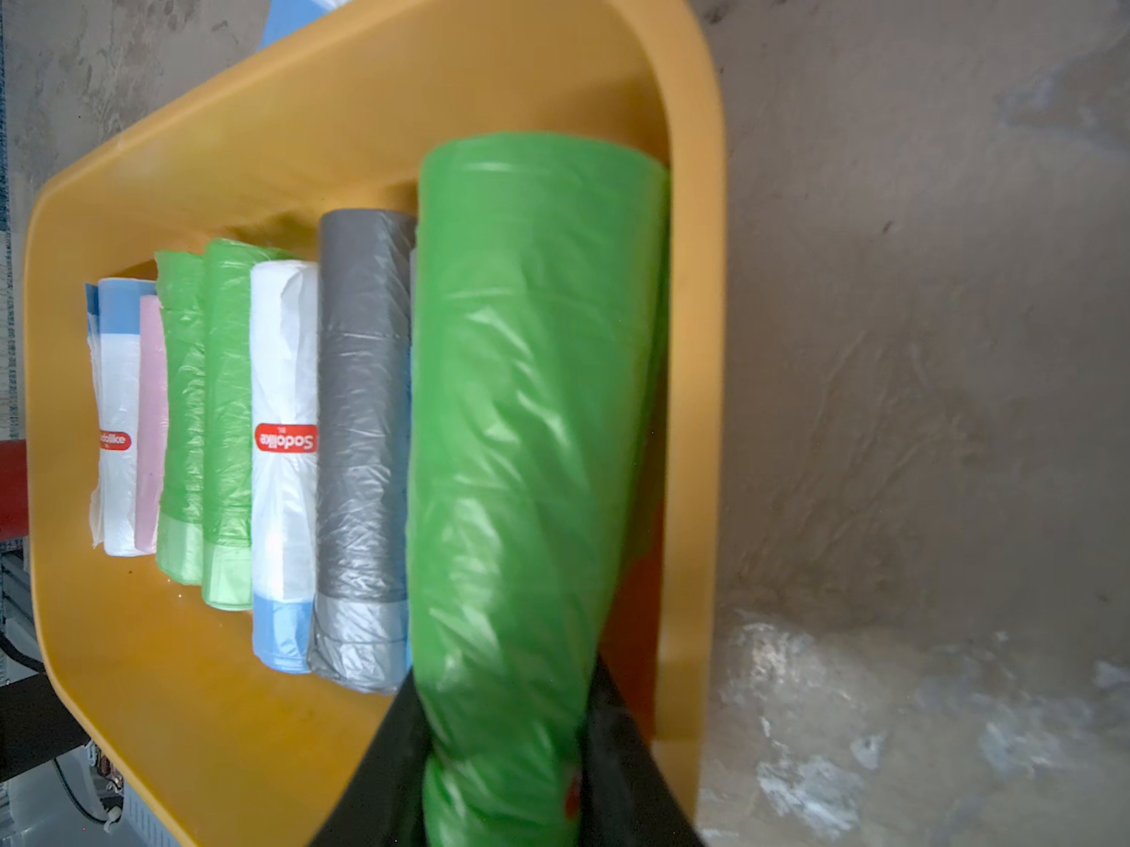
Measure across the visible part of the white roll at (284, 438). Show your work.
Actual span ~ 14.7 cm
Edges: (284, 260), (284, 671)
Span in pixels = 671 - 260 = 411 px
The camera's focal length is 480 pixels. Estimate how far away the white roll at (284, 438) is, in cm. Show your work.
Depth = focal length * actual span / span in pixels = 480 * 14.7 / 411 = 17.2 cm
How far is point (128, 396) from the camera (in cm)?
26.8
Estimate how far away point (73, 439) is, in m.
0.279
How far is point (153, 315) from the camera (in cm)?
25.0
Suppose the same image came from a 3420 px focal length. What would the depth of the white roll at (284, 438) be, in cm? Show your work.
Depth = focal length * actual span / span in pixels = 3420 * 14.7 / 411 = 122.3 cm
